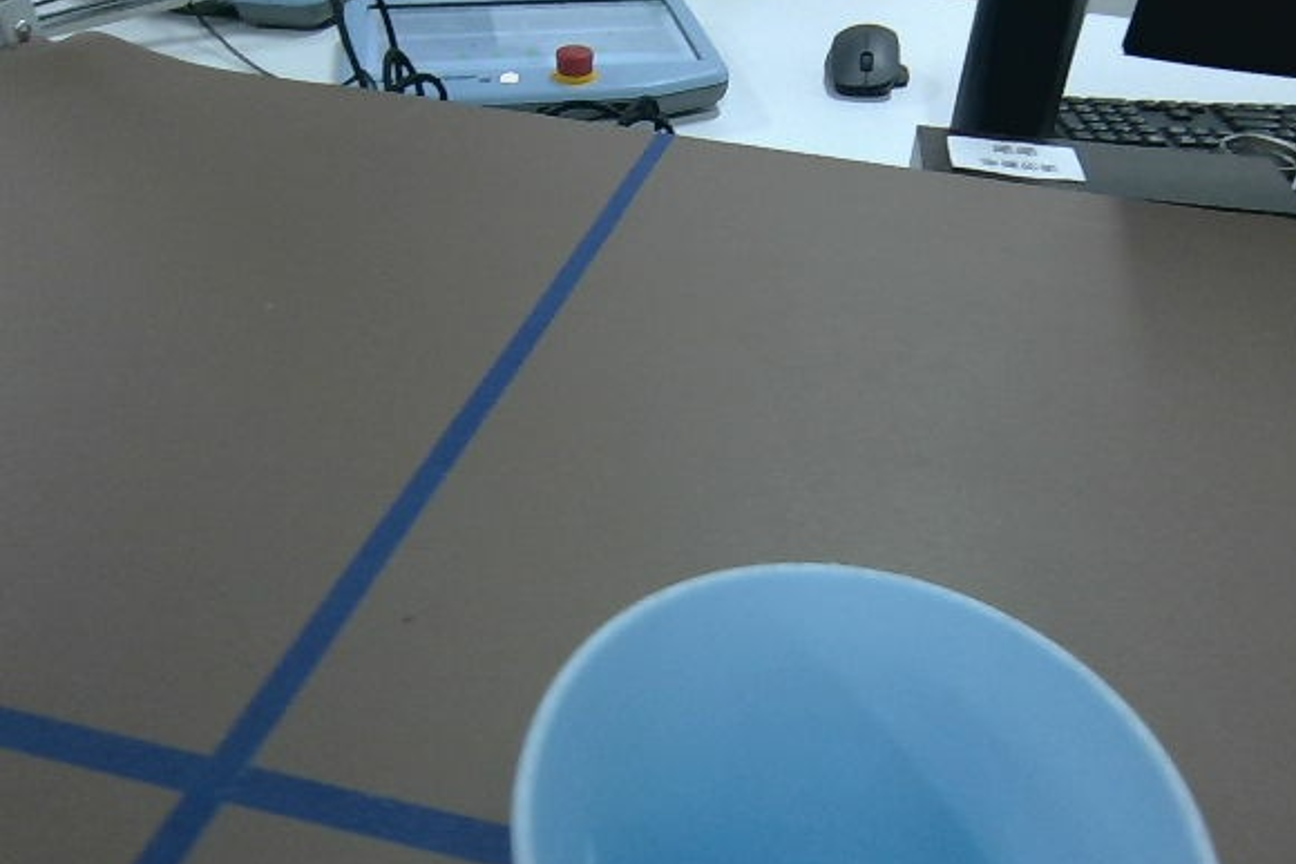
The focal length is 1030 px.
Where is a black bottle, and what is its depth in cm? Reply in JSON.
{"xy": [1028, 23], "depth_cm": 65.9}
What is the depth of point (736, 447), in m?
0.35
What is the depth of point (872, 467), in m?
0.35
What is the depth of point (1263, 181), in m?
0.63
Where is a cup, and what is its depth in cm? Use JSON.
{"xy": [872, 802], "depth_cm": 17.0}
